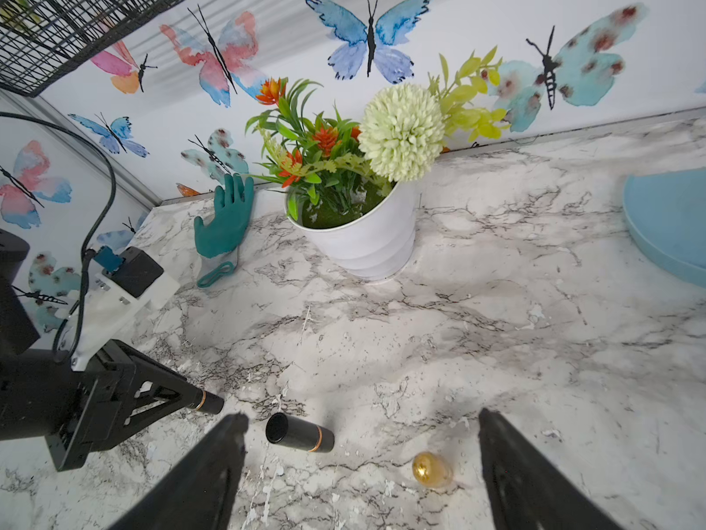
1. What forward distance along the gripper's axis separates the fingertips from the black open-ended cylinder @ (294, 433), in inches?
3
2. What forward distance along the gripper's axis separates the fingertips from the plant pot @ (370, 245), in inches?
7
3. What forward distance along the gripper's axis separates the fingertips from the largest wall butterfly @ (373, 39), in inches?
14
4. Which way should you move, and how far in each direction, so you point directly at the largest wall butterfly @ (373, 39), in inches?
1 to the right, 6 up
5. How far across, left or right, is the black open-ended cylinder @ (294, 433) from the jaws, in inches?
2 to the left
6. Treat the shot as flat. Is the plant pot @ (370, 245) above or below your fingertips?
above
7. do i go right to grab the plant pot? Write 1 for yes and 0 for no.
1
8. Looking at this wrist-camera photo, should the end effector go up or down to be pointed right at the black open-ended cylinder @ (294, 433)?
down
